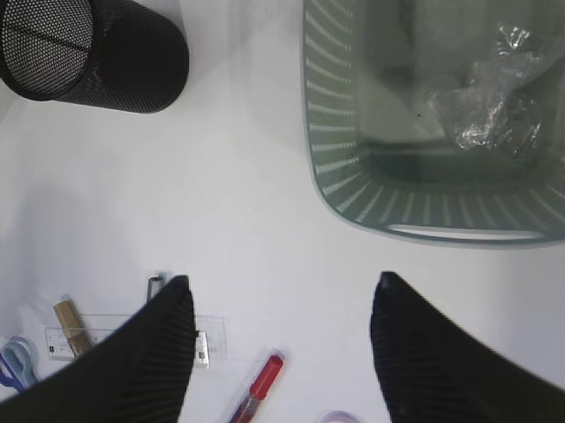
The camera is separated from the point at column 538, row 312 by 27.9 cm.
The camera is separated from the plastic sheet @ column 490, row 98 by 24.5 cm.
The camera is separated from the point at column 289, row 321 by 33.4 cm.
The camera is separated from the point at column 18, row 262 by 41.4 cm.
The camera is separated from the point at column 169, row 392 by 9.6 cm.
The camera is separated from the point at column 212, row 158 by 34.3 cm.
